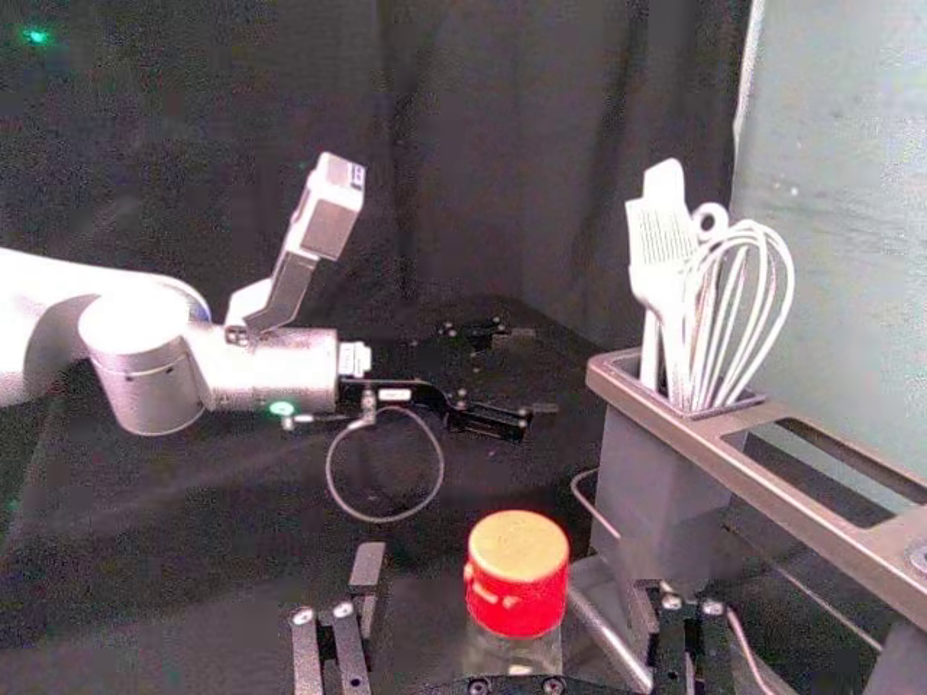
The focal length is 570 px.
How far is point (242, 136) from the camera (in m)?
0.678
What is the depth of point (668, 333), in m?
0.269
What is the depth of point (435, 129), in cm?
75.9
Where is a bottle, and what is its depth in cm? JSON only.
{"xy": [516, 549], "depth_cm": 16.1}
